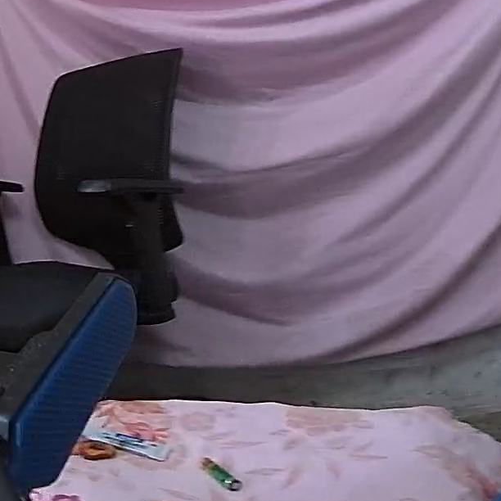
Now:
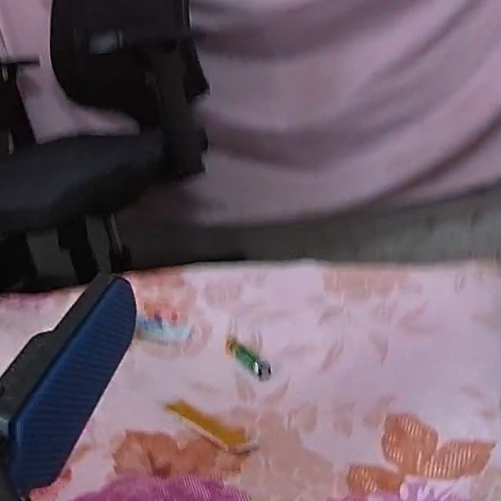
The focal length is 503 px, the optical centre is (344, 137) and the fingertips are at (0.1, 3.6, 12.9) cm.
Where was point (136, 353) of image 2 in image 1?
[120, 461]
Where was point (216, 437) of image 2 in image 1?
out of view
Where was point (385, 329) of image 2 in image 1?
[339, 457]
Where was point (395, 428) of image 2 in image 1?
out of view
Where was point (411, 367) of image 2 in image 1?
[360, 485]
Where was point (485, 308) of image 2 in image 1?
[427, 441]
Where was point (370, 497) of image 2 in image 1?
out of view
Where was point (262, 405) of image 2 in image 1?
out of view
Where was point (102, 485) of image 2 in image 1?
out of view
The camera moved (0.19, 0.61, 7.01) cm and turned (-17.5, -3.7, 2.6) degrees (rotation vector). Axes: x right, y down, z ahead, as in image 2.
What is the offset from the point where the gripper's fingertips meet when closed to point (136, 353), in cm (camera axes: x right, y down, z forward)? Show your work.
In image 1: (120, 461)
Lens distortion: too large to triangulate
Estimated depth ≈ 30.2 cm
Right of the camera ≈ -14.3 cm
Down from the camera ≈ 14.9 cm
Offset = (right, down, depth) - fingertips = (-14.3, 14.9, 30.2) - (0.1, 3.6, 12.9) = (-14.4, 11.3, 17.3) cm
Would closing now pinch that exact spot? no
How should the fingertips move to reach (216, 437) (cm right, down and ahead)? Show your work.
In image 1: out of view, so can't triangulate
Estimated depth ≈ 21.6 cm
Right of the camera ≈ -6.5 cm
Down from the camera ≈ 15.3 cm
Offset = (right, down, depth) - fingertips = (-6.5, 15.3, 21.6) - (0.1, 3.6, 12.9) = (-6.6, 11.7, 8.7) cm
Would closing now pinch that exact spot? no
